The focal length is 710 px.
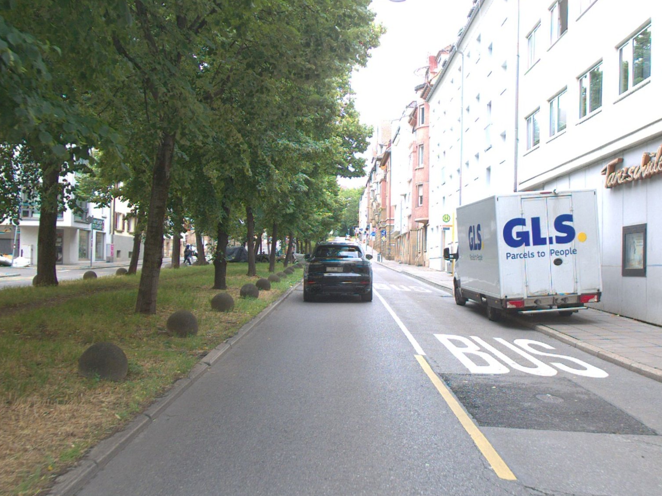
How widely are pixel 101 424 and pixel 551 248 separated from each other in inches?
444

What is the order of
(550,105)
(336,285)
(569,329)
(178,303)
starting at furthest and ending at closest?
(550,105)
(336,285)
(178,303)
(569,329)

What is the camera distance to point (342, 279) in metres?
18.9

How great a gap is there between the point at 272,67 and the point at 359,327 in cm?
547

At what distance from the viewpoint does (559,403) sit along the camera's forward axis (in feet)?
24.4

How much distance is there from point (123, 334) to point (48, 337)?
103 centimetres

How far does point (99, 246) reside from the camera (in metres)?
56.7

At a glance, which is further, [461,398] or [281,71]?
[281,71]

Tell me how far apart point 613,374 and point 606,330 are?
450 cm

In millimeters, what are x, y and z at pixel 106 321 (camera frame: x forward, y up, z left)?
(11127, -1090, 3477)

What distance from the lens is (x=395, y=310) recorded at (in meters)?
18.0

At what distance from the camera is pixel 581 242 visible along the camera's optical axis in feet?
48.7

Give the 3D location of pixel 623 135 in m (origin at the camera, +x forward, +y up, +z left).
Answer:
(16.21, 2.49, -6.81)

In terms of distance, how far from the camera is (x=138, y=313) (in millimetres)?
12826

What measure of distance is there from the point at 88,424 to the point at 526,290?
36.2ft

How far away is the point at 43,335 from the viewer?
1009 centimetres

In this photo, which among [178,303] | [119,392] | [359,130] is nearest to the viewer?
[119,392]

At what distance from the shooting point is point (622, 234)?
53.7ft

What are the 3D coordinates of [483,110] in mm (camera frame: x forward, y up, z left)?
(34307, 6410, -7476)

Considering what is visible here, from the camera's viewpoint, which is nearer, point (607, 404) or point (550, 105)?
point (607, 404)

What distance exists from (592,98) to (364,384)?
13.5 meters

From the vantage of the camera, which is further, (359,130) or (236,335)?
(359,130)

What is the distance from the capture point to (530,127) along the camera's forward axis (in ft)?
81.8
